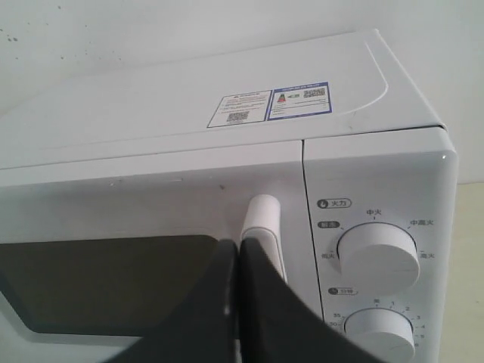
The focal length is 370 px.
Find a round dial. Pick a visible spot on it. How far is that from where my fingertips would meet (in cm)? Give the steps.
Where the fingertips would meet: at (239, 263), depth ≈ 12.0 cm
Round dial: at (376, 252), depth ≈ 22.4 cm
Ahead = object depth − fingertip depth = 22.4 − 12.0 = 10.4 cm
Right of the fingertips ≈ 8.2 cm
Down from the fingertips ≈ 2.1 cm
Total distance = √(ahead² + right² + down²) = √(10.4² + 8.2² + 2.1²) = 13.4 cm
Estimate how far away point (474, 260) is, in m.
0.461
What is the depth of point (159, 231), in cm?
26.7
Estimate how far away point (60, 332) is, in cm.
35.9
